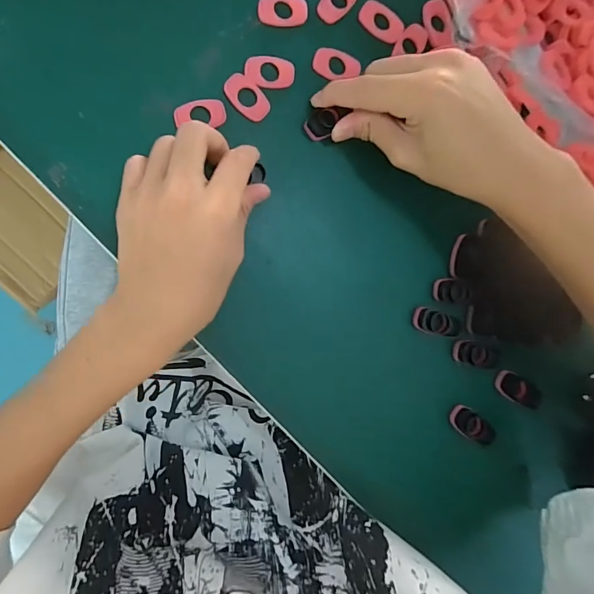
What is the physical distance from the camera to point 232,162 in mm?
208

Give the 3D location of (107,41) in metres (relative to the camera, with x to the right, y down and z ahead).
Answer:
(-0.119, -0.160, 0.221)

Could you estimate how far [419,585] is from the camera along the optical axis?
248mm

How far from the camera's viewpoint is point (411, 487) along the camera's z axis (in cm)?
38.0

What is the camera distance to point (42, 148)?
0.701 feet

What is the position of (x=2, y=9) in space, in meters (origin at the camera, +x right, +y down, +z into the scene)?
(-0.178, -0.174, 0.203)

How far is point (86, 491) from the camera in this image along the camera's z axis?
0.299 metres

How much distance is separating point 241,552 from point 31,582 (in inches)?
5.58

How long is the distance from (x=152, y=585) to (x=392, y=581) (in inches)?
6.21

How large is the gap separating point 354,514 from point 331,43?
315mm

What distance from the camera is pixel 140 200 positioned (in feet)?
0.660

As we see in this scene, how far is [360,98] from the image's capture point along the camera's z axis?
22.9cm

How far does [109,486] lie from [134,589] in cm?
6.7

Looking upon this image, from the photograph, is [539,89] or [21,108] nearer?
[21,108]

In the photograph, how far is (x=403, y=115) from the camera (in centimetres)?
22.4

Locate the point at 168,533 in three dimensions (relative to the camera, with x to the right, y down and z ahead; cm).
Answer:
(-10.3, 18.2, 32.1)

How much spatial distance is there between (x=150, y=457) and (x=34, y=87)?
309 mm

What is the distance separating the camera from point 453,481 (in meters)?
0.372

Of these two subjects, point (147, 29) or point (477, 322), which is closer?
point (147, 29)

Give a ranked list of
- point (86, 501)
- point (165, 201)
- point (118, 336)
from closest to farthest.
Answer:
point (165, 201), point (118, 336), point (86, 501)

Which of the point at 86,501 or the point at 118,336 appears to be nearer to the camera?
the point at 118,336

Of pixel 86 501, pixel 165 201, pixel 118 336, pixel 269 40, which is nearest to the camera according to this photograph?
pixel 165 201

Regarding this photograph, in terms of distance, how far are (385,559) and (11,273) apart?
591 mm
